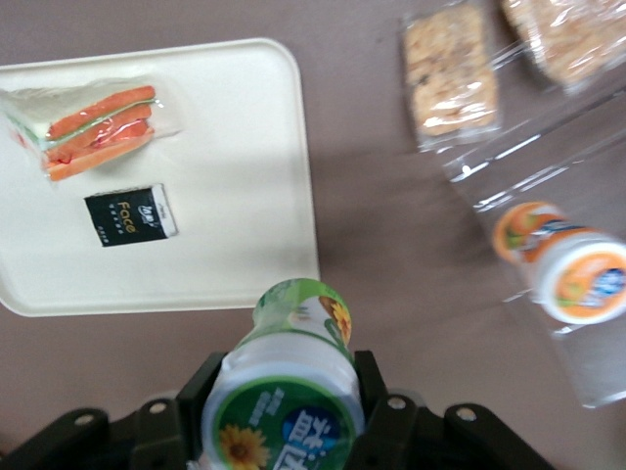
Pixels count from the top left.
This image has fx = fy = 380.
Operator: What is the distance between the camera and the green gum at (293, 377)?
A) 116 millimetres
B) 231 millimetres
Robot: A
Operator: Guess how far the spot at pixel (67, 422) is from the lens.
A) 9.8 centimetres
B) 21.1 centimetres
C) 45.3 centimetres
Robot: A
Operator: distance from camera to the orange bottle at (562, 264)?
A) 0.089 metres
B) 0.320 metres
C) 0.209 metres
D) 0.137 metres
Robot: C
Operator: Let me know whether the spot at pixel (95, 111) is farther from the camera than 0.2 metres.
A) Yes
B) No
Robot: A
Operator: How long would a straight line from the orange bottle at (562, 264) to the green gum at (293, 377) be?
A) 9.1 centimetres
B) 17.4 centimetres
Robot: B
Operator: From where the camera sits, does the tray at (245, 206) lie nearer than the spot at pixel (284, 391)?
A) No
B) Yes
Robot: A
